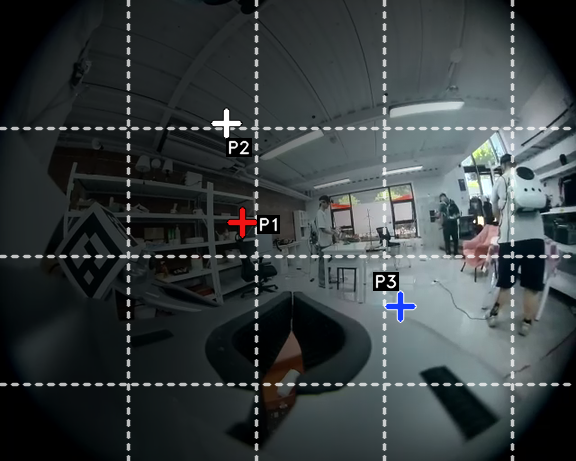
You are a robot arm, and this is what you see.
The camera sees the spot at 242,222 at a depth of 3.03 m.
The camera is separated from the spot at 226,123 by 1.76 m.
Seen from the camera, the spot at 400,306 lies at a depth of 1.33 m.
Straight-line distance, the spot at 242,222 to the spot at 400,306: 3.27 m.
